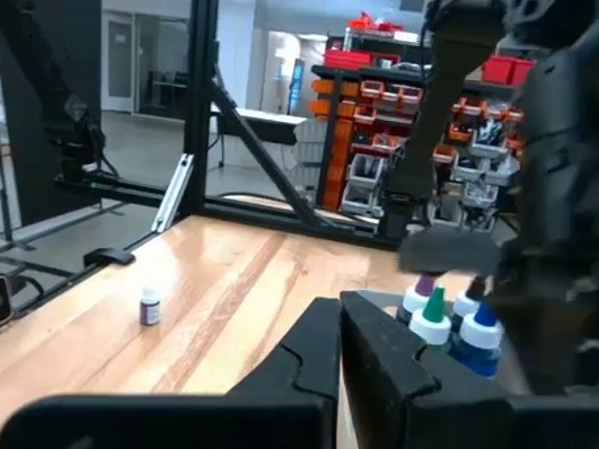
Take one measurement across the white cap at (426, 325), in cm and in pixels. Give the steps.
Real size ≈ 2.8 cm
Edge pixels: (412, 320), (449, 335)
Apparent size = √((449 − 412)² + (335 − 320)²) = 40 px
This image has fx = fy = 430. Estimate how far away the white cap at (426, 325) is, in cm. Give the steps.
Distance from the camera = focal length × real size / apparent size = 430 × 2.8 / 40 = 30.1 cm
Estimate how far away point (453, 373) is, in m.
0.063
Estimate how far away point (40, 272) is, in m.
2.174
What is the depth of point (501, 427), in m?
0.035
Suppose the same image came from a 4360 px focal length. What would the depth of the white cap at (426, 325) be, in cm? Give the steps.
Distance from the camera = focal length × real size / apparent size = 4360 × 2.8 / 40 = 305.2 cm
